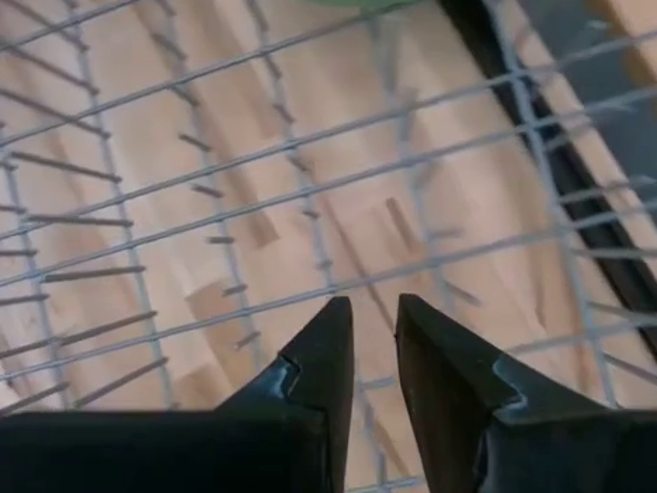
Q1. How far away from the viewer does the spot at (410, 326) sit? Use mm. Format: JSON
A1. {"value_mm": 91}

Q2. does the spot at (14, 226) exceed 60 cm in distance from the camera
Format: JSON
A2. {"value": false}

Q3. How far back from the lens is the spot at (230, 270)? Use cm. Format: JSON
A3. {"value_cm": 35.1}

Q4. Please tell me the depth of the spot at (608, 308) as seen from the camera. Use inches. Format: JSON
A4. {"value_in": 12.2}

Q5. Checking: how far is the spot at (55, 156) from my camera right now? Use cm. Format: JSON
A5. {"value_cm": 37.0}

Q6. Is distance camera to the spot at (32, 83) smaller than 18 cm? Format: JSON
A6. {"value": false}

